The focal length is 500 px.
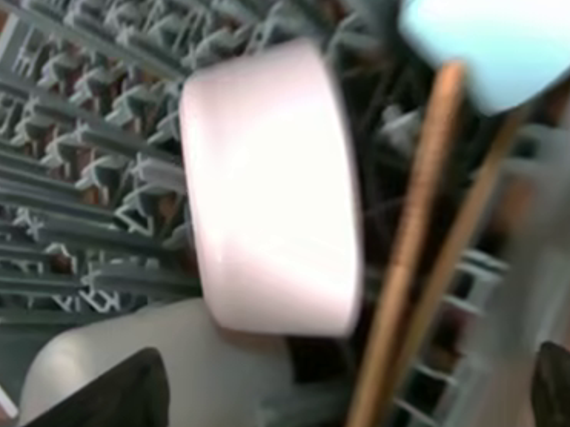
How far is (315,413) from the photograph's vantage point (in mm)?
203

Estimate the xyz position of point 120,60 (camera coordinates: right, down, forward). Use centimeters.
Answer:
(-11.7, -11.0, 37.0)

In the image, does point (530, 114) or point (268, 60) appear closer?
point (268, 60)

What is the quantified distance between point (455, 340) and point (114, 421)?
16.8 centimetres

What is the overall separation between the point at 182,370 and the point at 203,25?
23.7 centimetres

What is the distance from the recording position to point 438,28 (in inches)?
6.03

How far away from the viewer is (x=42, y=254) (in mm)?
382

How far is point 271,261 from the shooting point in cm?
15.8

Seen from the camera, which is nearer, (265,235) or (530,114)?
(265,235)

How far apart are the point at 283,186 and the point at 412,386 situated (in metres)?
0.119

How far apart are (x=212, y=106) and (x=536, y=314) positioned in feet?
0.412

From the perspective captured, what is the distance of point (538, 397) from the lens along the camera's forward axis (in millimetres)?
87

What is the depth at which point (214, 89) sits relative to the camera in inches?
6.79

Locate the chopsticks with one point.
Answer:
(414, 243)

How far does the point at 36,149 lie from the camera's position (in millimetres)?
419

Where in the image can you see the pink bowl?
(275, 188)

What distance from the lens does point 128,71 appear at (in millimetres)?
378

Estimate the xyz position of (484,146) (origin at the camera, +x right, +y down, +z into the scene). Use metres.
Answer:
(0.090, -0.030, 0.217)

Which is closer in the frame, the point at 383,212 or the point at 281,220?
the point at 281,220
